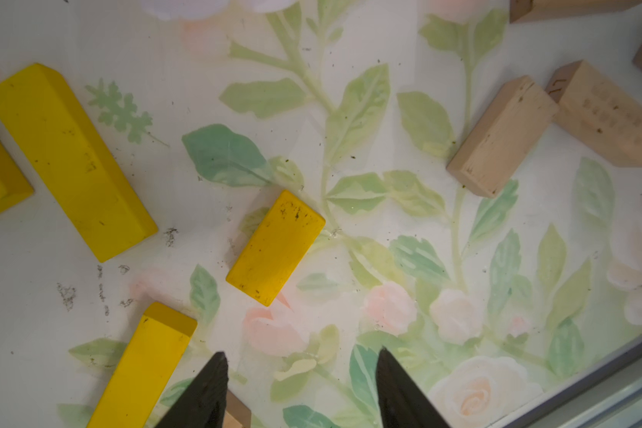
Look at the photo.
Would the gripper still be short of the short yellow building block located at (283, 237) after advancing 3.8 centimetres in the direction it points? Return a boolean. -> true
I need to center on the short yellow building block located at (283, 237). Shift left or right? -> I'd say left.
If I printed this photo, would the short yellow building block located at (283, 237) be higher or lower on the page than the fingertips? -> In the photo, the short yellow building block located at (283, 237) appears higher than the fingertips.
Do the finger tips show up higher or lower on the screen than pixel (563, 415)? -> In the photo, the finger tips appear higher than pixel (563, 415).
